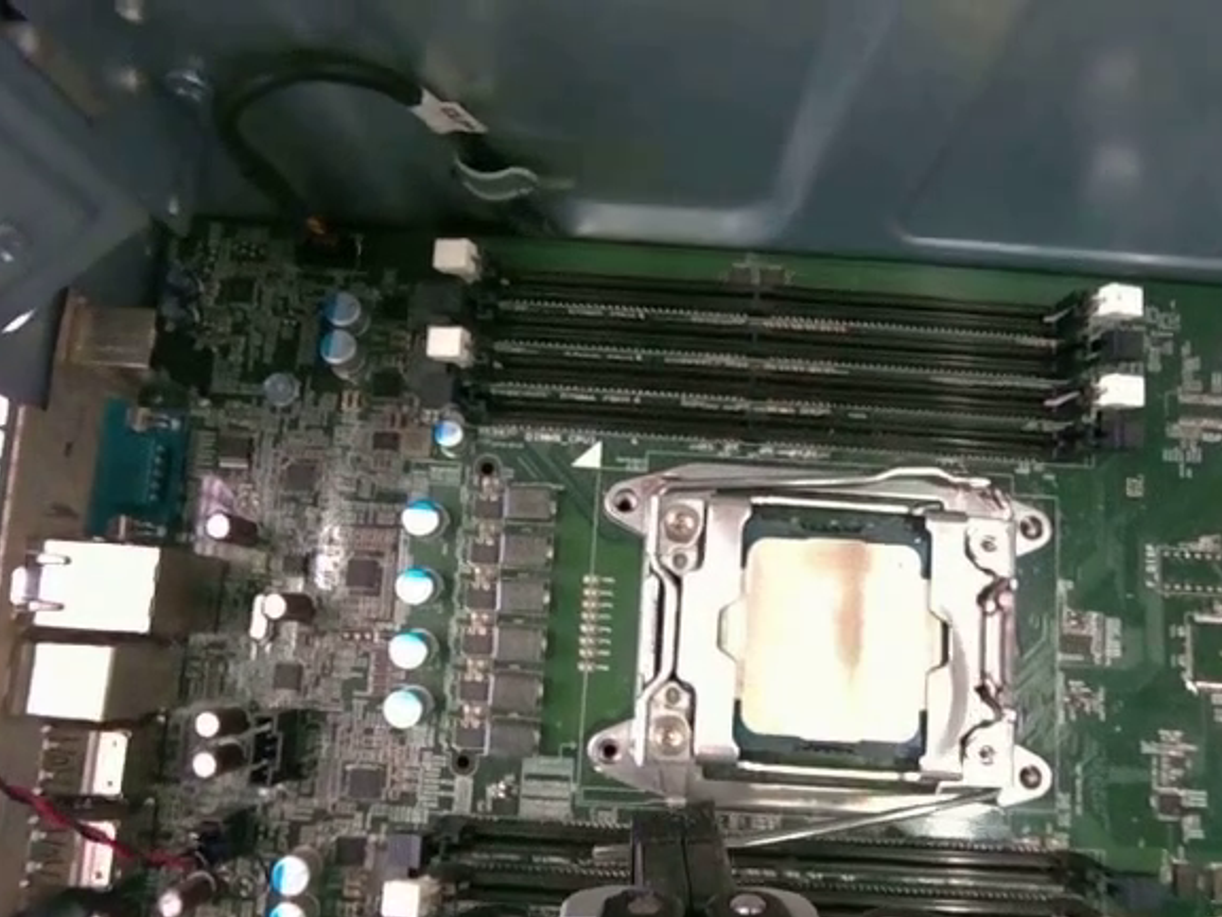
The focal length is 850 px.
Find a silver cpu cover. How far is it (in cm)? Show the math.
Position in the image: (834, 635)
Edge pixels: (641, 635), (1015, 643)
Size in the image = sqrt((1015 - 641)^2 + (643 - 635)^2) = 374 px
True size: about 8.3 cm
Depth = focal length * true size / size in the image = 850 * 8.3 / 374 = 18.9 cm
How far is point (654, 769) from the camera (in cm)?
18.4
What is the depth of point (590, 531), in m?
0.19
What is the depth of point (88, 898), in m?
0.17
